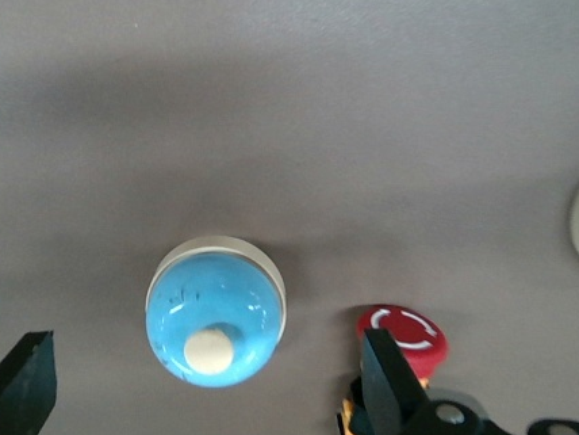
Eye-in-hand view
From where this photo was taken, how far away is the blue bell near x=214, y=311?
about 0.209m
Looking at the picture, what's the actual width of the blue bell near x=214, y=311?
about 0.060m
